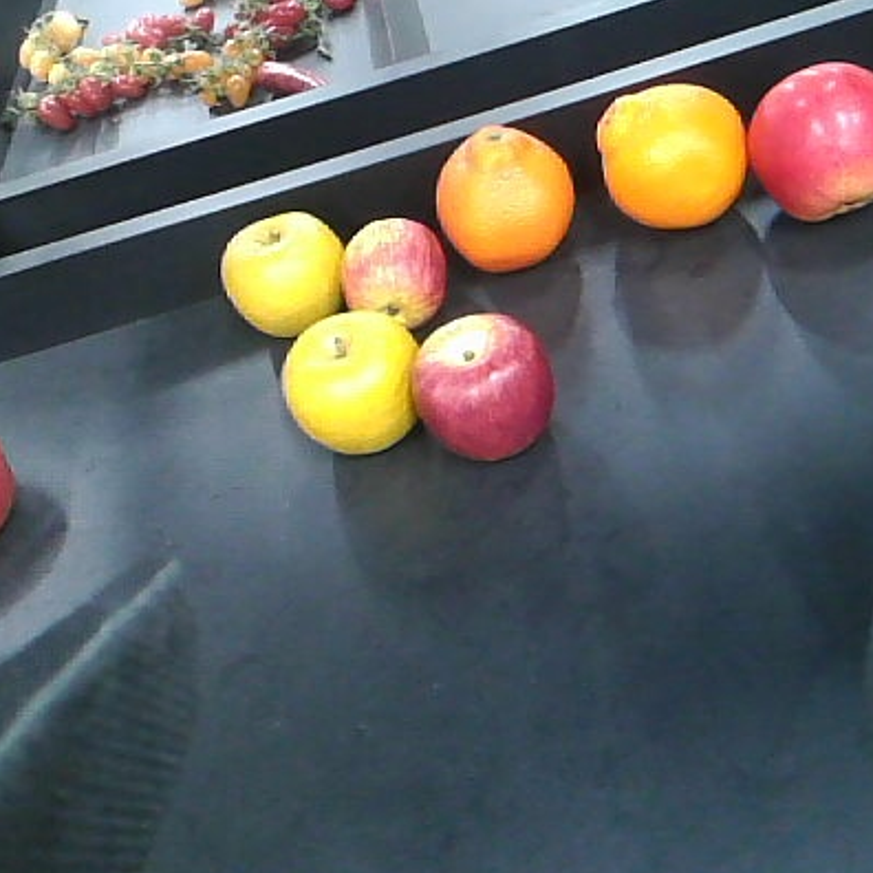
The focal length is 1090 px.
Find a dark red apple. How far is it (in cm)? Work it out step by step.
Location: (830, 131)
Opposite edges: (796, 72), (862, 204)
Apparent size = √((862 - 796)² + (204 - 72)²) = 148 px
Actual size ≈ 8.9 cm
Distance from the camera = focal length · actual size / apparent size = 1090 · 8.9 / 148 = 65.5 cm
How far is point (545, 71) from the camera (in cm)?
83.6
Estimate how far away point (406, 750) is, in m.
0.496
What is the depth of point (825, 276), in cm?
66.1
